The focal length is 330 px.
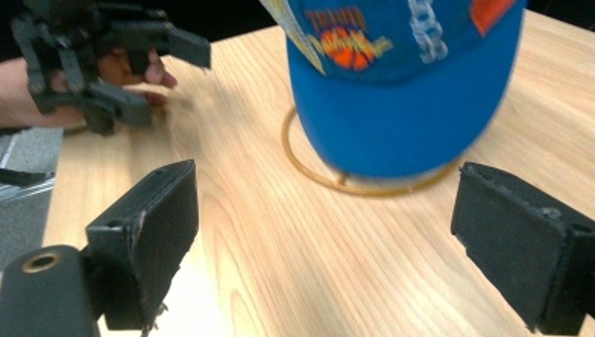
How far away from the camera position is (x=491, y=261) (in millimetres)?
82

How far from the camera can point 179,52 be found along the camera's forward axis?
289mm

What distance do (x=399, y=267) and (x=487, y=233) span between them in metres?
0.135

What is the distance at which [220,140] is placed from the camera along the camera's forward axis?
0.312 meters

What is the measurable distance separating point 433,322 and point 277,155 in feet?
0.563

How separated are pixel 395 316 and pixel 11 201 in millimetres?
1506

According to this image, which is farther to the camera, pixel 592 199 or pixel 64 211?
pixel 64 211

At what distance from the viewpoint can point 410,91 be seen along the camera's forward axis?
21.6cm

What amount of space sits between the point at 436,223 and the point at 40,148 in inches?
65.87

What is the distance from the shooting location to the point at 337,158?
0.251 meters

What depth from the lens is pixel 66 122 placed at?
12.55 inches

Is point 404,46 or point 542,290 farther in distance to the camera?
point 404,46

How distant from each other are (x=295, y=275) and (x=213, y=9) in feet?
3.713

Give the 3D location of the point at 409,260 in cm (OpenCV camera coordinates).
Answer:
(7.1, 5.8, 21.1)

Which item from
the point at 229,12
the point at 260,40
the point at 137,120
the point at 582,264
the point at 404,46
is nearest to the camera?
the point at 582,264

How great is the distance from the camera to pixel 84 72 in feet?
0.752

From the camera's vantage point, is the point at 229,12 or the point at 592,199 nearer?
the point at 592,199

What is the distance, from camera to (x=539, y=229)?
0.217ft

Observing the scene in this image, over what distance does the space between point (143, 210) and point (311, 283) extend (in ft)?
0.518

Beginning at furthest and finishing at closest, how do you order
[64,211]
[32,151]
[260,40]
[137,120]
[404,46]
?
[32,151], [260,40], [64,211], [137,120], [404,46]

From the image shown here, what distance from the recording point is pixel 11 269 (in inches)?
2.22

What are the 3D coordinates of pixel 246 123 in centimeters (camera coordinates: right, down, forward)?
(-5.0, -4.4, 32.6)

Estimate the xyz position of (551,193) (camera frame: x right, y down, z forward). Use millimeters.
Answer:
(182, 18, 237)
